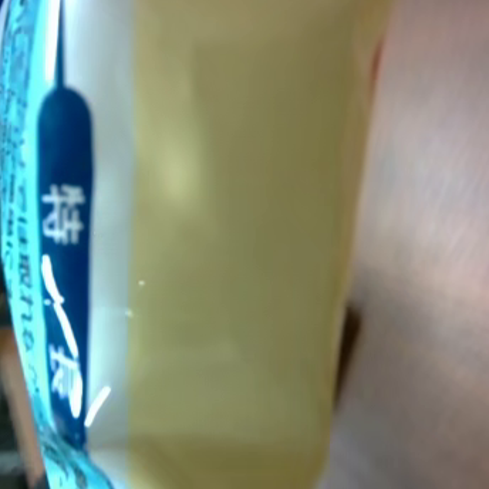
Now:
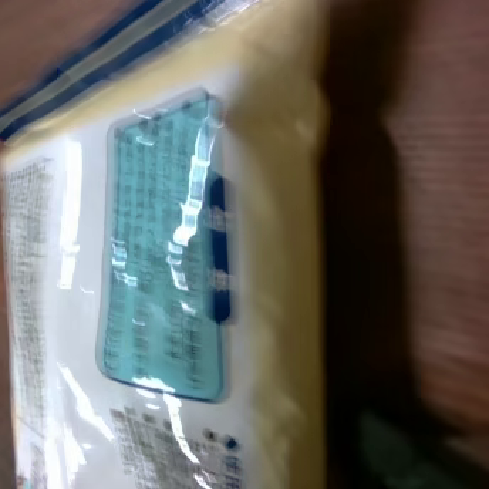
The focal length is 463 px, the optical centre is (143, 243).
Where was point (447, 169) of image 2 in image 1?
out of view
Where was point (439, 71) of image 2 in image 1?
out of view
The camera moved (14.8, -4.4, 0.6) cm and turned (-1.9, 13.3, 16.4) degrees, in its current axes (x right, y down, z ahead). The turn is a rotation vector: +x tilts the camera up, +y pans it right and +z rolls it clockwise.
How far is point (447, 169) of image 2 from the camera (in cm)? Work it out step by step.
Match in image 1: out of view, so can't triangulate
Depth ≈ 8.3 cm
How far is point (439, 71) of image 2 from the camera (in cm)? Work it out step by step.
Match in image 1: out of view, so can't triangulate
Depth ≈ 8.3 cm
